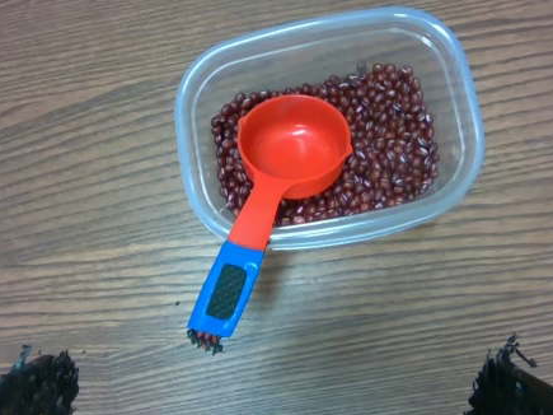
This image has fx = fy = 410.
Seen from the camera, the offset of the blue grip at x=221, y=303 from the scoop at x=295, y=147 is 1.5 inches to the left, 3.4 inches down and 2.6 inches back.
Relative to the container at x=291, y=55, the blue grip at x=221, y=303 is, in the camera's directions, 1.3 inches to the left, 5.3 inches down and 1.6 inches back.
